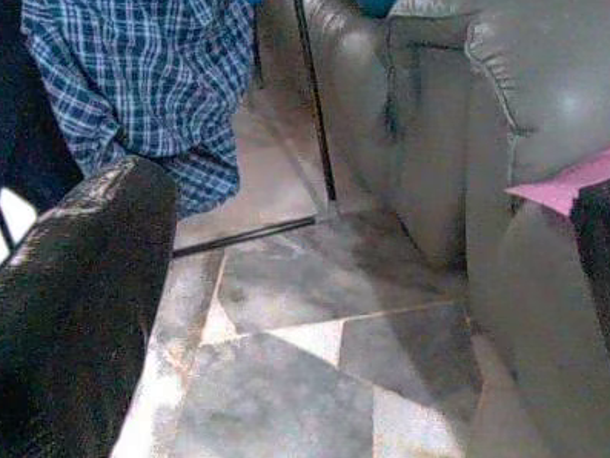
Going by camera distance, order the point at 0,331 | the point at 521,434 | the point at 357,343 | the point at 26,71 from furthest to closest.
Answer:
the point at 357,343 > the point at 521,434 > the point at 26,71 > the point at 0,331

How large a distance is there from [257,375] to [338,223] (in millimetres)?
400

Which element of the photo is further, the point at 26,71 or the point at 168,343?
the point at 168,343

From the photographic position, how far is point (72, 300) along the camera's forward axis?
0.219 feet

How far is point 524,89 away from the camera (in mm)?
650

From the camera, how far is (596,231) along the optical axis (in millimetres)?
95

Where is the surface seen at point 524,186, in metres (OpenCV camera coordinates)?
(0.238, -0.046, 0.667)

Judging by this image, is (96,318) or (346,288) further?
(346,288)

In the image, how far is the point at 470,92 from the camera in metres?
0.800

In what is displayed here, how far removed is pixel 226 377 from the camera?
1056mm

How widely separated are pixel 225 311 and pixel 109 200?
110.4cm

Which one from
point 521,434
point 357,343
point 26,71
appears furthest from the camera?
point 357,343

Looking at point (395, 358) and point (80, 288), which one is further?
point (395, 358)

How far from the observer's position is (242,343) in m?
1.109

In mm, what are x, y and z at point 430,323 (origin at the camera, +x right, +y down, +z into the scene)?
(221, 164, 1101)

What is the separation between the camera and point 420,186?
3.451ft

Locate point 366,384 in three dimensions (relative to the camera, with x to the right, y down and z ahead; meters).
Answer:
(0.099, 0.249, 1.021)

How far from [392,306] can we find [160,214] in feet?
3.508

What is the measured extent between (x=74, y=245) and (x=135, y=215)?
0.014m

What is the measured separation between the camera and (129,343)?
81mm

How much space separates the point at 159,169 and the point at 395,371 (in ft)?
3.221

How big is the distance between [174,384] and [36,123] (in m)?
0.529

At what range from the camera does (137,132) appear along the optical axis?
2.019 feet
